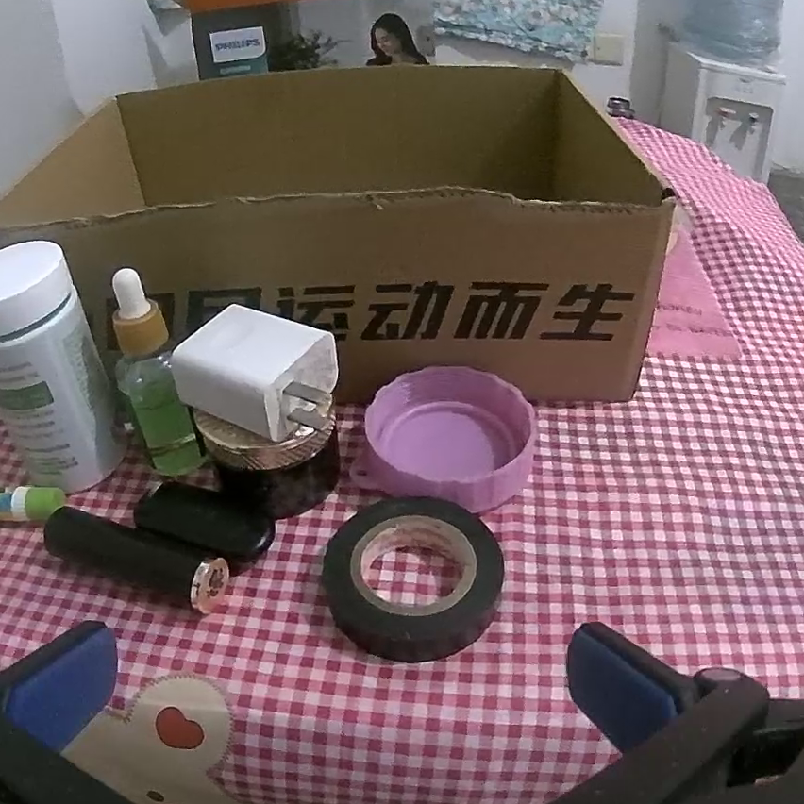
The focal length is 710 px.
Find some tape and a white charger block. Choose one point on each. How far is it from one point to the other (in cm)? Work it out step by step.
Tape: at (443, 627), depth ≈ 24.0 cm
White charger block: at (233, 371), depth ≈ 25.2 cm
Gap in the image plane ≈ 11.7 cm
Depth gap = 25.2 - 24.0 = 1.2 cm
Straight-line distance = √(gap in the image plane² + depth gap²) = √(11.7² + 1.2²) = 11.8 cm
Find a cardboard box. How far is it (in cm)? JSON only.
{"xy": [422, 213], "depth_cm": 26.4}
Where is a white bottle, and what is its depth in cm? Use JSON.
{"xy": [18, 311], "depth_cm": 25.0}
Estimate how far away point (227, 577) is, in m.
0.270
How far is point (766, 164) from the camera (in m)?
1.513
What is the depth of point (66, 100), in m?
1.346
